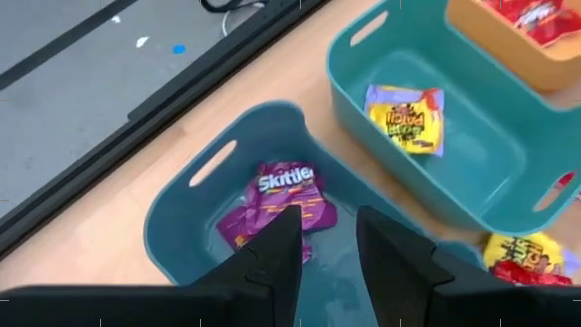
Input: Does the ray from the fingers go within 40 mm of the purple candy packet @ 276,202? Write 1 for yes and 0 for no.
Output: 0
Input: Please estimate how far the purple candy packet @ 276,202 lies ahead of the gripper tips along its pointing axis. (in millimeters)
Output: 151 mm
